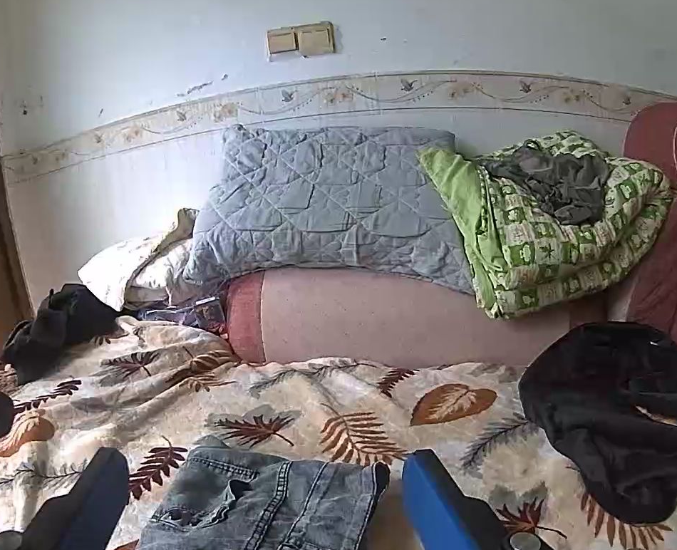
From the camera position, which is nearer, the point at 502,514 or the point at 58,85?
the point at 502,514

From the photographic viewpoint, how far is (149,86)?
3.576 feet

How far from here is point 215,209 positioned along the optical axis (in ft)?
2.94

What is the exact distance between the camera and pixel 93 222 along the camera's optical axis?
121.8 cm

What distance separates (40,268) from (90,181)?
39.2 cm

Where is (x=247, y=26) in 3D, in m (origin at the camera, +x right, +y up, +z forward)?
(-0.208, 0.671, 1.013)

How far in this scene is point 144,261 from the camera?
0.93 metres

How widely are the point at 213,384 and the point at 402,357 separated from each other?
0.37 metres

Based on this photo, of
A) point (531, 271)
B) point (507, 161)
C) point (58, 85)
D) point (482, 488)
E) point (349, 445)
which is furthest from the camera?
point (58, 85)

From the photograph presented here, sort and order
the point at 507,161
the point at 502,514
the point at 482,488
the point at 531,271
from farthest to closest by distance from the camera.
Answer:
the point at 507,161, the point at 531,271, the point at 482,488, the point at 502,514

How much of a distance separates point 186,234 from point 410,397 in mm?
658

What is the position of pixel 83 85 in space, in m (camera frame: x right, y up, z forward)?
(-0.755, 0.628, 1.112)

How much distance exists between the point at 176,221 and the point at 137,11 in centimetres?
69.2

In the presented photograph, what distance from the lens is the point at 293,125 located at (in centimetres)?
106.7

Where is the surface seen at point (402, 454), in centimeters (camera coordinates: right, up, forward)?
(9.1, -23.3, 54.0)

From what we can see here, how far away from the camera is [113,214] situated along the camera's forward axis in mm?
1201

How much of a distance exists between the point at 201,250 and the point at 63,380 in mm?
405

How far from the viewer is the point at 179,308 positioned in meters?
0.93

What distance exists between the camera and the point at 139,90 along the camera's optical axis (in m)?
1.10

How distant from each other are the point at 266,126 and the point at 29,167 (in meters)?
0.87

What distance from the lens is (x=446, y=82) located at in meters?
0.98

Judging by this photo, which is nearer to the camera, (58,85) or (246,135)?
(246,135)

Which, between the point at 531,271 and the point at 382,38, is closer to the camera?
the point at 531,271
